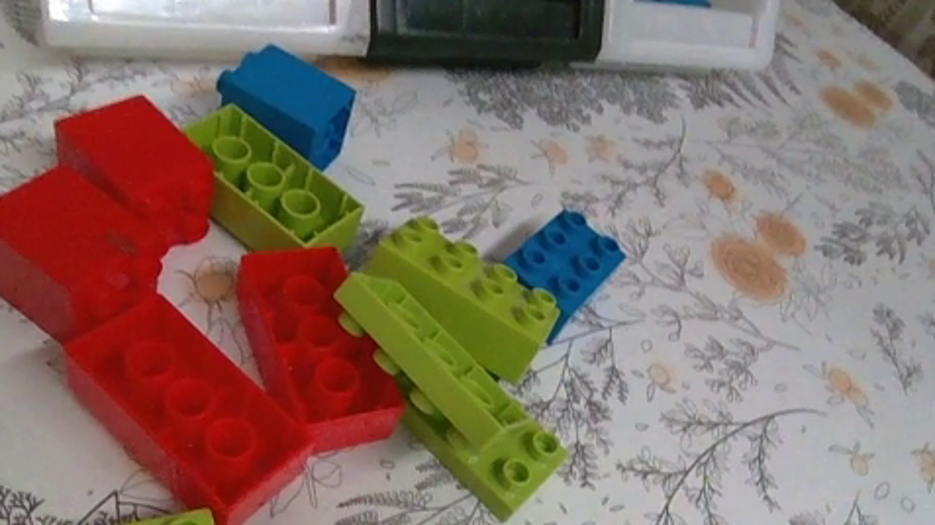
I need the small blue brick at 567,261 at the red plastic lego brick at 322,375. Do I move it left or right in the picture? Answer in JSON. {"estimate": "left"}
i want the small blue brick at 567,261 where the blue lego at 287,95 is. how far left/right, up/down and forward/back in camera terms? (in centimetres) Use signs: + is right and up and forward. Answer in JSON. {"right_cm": -10.3, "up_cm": 5.8, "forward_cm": -1.5}
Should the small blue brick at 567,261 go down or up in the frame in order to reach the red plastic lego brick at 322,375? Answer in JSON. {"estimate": "down"}
